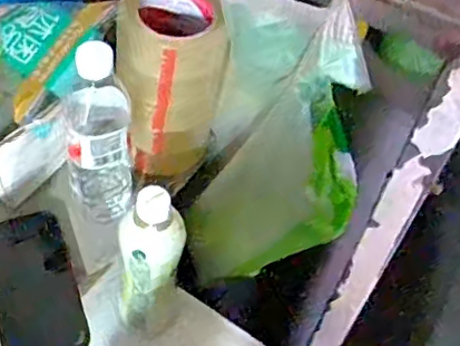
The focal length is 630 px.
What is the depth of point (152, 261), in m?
0.599
